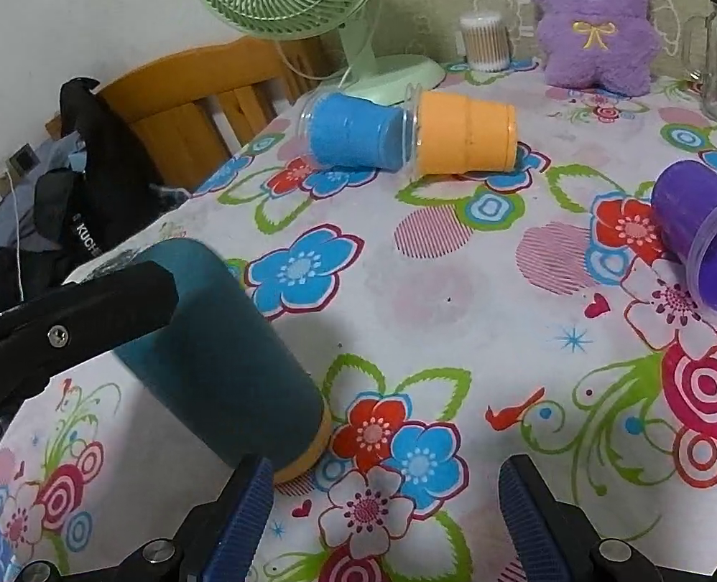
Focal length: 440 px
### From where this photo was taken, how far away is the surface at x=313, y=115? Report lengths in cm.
I'd estimate 35.4 cm.

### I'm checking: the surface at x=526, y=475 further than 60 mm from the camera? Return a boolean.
true

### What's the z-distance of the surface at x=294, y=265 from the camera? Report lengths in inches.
Approximately 12.3 in.

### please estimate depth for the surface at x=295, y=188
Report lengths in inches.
Somewhere near 15.7 in.

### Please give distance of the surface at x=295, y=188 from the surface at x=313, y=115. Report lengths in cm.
I get 7.3 cm.

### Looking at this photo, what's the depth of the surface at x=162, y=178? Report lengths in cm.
It's roughly 101.0 cm from the lens.

